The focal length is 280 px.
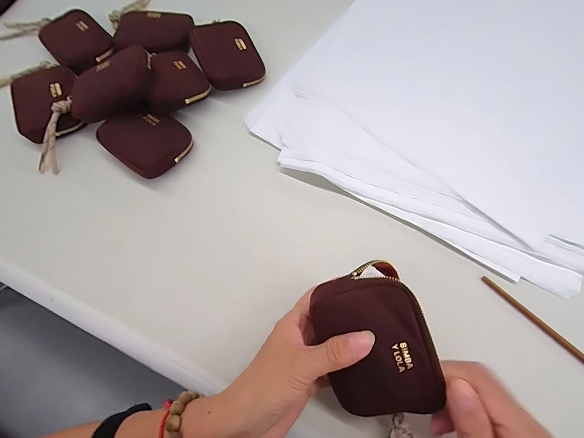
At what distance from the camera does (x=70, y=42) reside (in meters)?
0.417

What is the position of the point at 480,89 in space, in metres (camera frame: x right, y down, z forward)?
(0.284, -0.196, 0.420)

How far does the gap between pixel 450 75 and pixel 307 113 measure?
254 millimetres

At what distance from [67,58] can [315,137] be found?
0.392 metres

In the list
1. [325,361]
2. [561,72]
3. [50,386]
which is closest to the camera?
[325,361]

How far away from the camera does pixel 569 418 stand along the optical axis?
0.869 feet

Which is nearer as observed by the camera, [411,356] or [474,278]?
[411,356]

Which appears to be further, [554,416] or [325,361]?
[554,416]

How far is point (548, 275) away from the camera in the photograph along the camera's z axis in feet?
0.957

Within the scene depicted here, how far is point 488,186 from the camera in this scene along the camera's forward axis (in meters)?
0.347

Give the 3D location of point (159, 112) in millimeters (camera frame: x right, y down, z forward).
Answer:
(-169, -136, 355)

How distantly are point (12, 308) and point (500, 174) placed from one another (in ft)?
5.363

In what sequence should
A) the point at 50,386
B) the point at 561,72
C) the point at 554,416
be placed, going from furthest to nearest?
the point at 50,386 > the point at 561,72 > the point at 554,416

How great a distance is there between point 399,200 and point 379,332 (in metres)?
0.167

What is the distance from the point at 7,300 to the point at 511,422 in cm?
155.3

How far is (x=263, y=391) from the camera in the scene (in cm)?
18.8

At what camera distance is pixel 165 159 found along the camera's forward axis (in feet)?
1.095

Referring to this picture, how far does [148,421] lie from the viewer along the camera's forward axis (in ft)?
0.707

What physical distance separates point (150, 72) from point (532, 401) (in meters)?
0.555

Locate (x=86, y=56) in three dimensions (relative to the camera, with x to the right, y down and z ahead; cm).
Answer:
(-30.0, -23.8, 40.6)

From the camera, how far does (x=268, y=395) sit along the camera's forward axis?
0.187 metres

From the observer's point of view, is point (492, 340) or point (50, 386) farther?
point (50, 386)

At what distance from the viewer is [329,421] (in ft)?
0.917
